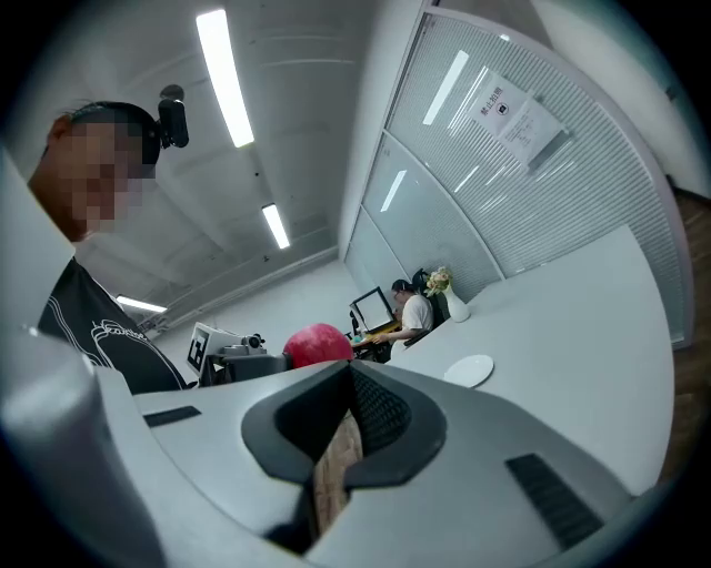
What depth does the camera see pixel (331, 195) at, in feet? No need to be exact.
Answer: ~10 feet
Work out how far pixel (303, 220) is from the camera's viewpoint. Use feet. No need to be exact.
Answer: ~13 feet
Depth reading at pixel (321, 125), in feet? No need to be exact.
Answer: ~7 feet
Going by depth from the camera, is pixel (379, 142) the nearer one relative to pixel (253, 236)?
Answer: yes
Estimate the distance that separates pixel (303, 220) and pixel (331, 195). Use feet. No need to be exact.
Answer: ~4 feet
